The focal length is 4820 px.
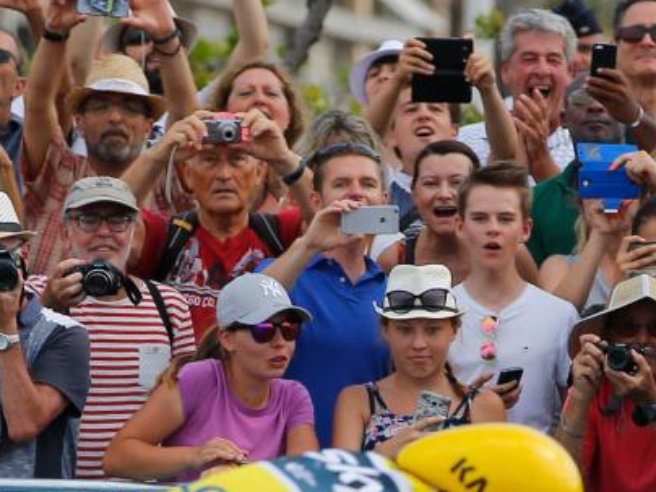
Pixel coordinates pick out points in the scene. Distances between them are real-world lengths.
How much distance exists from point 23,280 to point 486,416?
174cm

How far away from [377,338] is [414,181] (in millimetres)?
1604

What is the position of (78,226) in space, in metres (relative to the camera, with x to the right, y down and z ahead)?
(-0.89, -0.07, 17.31)

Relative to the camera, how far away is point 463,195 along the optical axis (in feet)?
57.8

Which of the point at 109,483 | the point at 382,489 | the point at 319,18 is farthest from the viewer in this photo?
the point at 319,18

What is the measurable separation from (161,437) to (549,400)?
1.56 m

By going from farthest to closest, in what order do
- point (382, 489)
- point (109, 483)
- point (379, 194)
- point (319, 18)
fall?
point (319, 18), point (379, 194), point (109, 483), point (382, 489)

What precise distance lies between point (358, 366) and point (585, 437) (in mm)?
1595

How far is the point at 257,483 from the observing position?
12051mm

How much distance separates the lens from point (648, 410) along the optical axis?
15.4m

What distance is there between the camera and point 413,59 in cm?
1963

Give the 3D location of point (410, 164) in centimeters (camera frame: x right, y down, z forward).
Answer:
(34, -34, 2022)

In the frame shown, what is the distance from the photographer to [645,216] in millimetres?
17469

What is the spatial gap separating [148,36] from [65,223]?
10.8ft

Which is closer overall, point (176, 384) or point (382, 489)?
point (382, 489)

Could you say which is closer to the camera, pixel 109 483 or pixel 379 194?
pixel 109 483

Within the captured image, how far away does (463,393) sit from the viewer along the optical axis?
53.7ft

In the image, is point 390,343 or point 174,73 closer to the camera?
point 390,343

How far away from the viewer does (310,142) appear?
1984 cm

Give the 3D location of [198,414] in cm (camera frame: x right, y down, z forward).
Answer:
(-43, 57, 1618)

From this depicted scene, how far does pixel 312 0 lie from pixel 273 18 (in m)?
41.6

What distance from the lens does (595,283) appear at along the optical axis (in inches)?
702

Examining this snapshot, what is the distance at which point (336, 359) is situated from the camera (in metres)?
17.3
